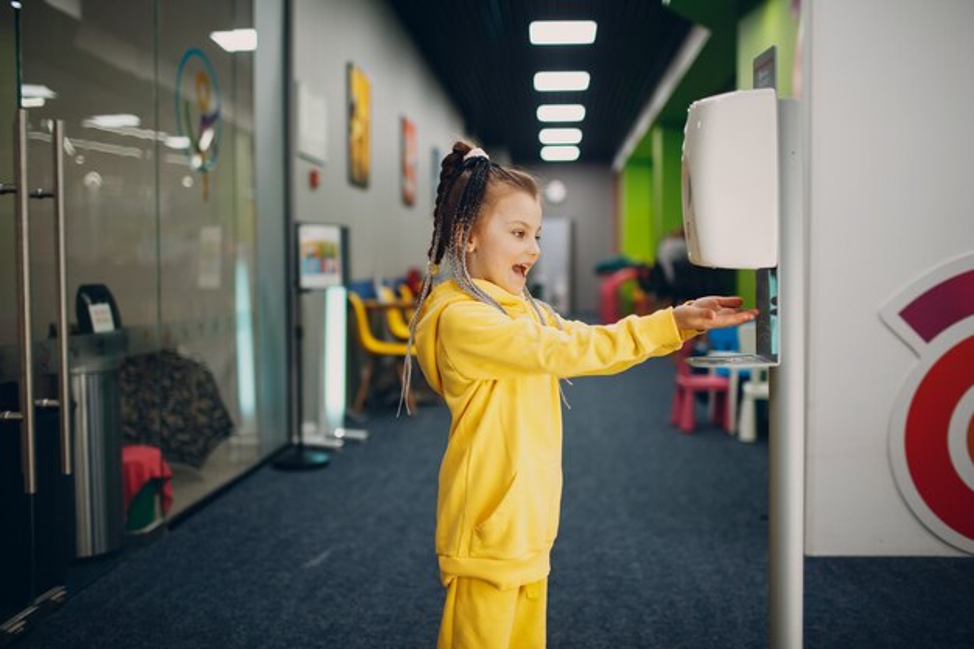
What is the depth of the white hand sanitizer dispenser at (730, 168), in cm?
130.3
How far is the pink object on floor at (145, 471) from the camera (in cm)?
305.7
